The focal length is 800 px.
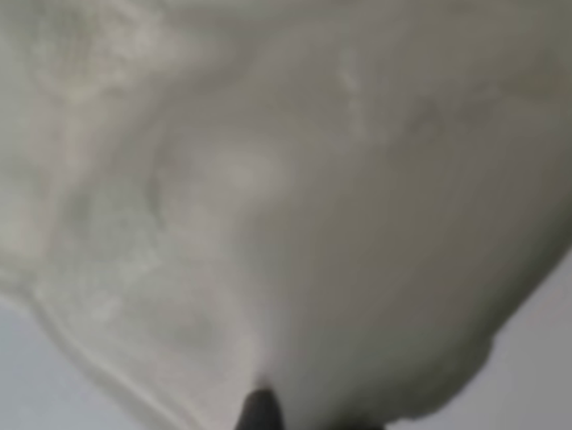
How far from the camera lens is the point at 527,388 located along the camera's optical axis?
181mm

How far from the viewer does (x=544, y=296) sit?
175mm

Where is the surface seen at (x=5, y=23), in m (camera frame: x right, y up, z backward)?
(-0.062, 0.043, -0.179)

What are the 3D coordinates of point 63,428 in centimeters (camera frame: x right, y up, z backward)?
(-5.6, -5.4, -20.2)

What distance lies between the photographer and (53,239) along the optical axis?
192 mm

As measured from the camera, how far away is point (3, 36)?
18.0cm

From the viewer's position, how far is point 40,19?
0.178 metres

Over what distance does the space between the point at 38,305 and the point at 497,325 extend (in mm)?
109

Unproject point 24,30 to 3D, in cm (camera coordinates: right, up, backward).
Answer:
(-5.8, 4.1, -17.9)

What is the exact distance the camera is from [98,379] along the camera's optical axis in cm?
19.8

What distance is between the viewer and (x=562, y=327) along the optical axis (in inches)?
6.93

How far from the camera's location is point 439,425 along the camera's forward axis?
7.34 inches

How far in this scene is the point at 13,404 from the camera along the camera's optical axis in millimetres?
202
